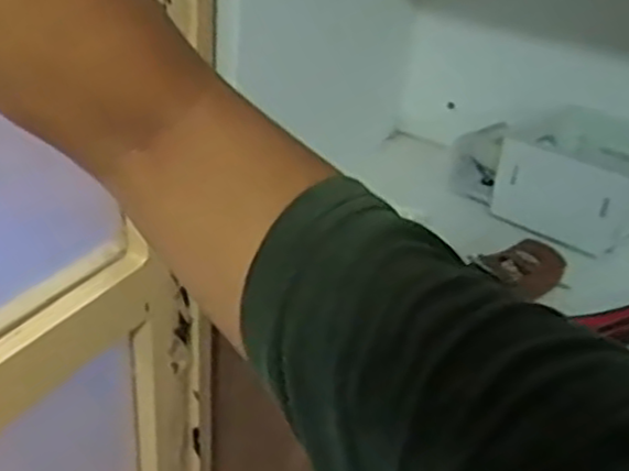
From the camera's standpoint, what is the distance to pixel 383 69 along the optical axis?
0.856 meters

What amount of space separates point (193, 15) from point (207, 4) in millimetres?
17

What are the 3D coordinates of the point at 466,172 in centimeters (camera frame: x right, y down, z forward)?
(15.0, -6.2, 79.6)

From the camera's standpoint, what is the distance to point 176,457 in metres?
0.745

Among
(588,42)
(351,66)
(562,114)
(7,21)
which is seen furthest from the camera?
(351,66)

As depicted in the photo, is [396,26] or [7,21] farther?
[396,26]

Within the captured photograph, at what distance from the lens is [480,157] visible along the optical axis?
79.1 cm

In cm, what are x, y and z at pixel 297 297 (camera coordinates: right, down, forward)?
(-0.6, 2.2, 28.1)

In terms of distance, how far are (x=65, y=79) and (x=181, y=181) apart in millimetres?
58

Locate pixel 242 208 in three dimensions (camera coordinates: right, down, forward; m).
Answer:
(-0.028, -0.010, 0.308)

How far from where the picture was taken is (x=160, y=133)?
0.312 metres

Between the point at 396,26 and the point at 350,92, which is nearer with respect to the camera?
the point at 396,26

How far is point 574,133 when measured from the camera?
2.539ft

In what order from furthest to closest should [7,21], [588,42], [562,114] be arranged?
[562,114] → [588,42] → [7,21]

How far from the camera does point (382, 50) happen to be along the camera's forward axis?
83.5 cm

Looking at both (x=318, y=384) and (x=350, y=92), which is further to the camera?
(x=350, y=92)

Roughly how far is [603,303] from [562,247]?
0.065 metres

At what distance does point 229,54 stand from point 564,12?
27.8 cm

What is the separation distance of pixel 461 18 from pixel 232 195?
0.536 meters

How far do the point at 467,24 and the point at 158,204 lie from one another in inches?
21.22

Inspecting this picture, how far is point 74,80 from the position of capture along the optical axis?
0.968 ft

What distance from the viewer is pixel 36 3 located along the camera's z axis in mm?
275

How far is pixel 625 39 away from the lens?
2.154ft
